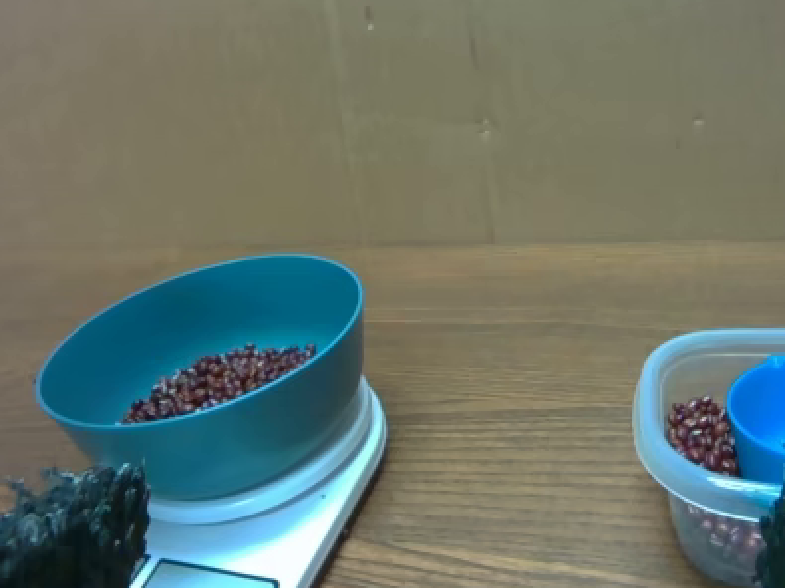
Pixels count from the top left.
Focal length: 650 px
To point right at the scale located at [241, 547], the image-frame shift for the gripper is down.
Lining my fingers up with the bowl located at [277, 300] takes a sideways move of 12 cm left.
The lateral shift required before the jaws line up with the scale is 11 cm left.
Ignoring sideways offset, the bowl located at [277, 300] is ahead of the fingertips along the gripper's pointing direction by 30 cm.
Counting only the direction the gripper points, the scale is ahead of the jaw tips by 15 cm.
